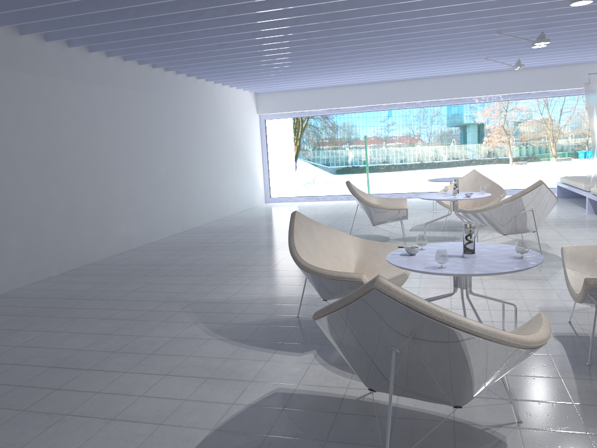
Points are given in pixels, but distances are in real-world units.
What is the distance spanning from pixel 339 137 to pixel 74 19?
8.57 m

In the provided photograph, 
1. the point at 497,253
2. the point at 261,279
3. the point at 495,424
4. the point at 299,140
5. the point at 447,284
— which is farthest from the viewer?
the point at 299,140

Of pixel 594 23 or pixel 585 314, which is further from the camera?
pixel 594 23

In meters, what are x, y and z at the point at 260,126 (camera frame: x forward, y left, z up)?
(11.70, 0.85, 2.21)

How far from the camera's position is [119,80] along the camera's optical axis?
6.68 metres

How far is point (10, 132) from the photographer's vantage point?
5.00m

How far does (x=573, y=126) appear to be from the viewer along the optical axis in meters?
11.4

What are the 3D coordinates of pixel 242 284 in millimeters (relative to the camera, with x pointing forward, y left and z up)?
(4640, 500, -547)

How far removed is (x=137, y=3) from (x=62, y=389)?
3.18 metres

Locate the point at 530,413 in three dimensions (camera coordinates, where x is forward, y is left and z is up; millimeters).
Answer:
(2201, -987, -805)

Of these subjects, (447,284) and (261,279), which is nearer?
(447,284)

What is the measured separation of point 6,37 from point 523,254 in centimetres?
498

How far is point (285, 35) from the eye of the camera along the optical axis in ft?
20.2

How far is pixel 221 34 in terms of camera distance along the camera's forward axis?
5648 millimetres

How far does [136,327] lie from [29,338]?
72cm

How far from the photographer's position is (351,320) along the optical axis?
178 centimetres

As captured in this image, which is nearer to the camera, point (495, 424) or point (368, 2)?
point (495, 424)

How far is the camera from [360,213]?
9.04m

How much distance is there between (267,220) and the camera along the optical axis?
29.3 ft

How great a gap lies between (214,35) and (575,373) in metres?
4.78

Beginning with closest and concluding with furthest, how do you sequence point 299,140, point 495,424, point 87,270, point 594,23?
point 495,424
point 87,270
point 594,23
point 299,140

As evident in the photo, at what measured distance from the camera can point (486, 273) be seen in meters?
2.45

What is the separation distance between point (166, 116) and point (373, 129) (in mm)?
6217
